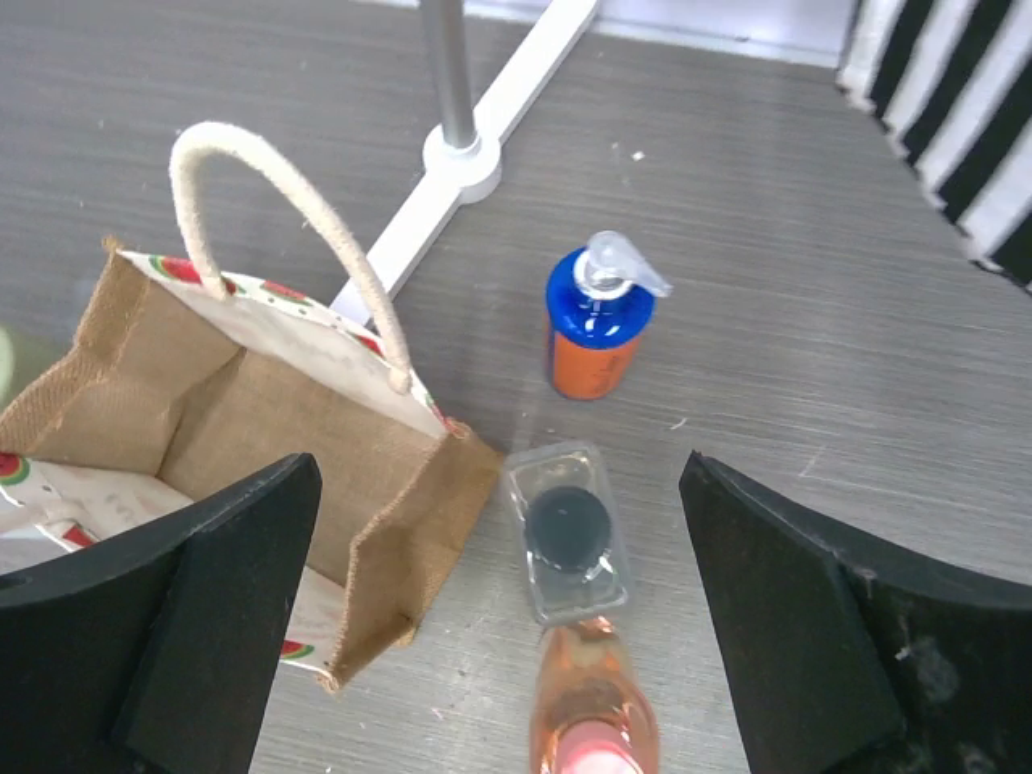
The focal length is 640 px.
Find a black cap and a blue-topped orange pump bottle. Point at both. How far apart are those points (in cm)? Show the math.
Black cap: at (568, 520), depth ≈ 25.2 cm
Blue-topped orange pump bottle: at (603, 289), depth ≈ 29.2 cm
Difference in the image plane ≈ 10.0 cm
Depth difference = 29.2 − 25.2 = 4.0 cm
Total distance = √(difference in the image plane² + depth difference²) = √(10.0² + 4.0²) = 10.8 cm
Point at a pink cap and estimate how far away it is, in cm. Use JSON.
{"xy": [592, 749], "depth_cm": 21.6}
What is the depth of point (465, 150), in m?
0.445
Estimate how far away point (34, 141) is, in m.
0.518
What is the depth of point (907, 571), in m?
0.079
